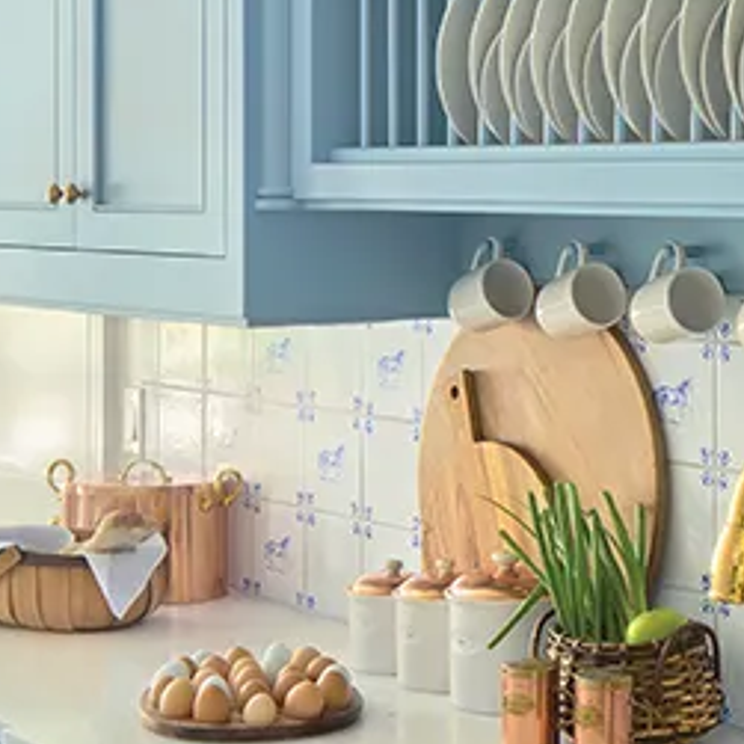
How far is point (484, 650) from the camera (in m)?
2.654
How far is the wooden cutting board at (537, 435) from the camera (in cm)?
278.6
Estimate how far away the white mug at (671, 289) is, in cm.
246.7
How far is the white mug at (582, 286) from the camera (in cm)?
263.3
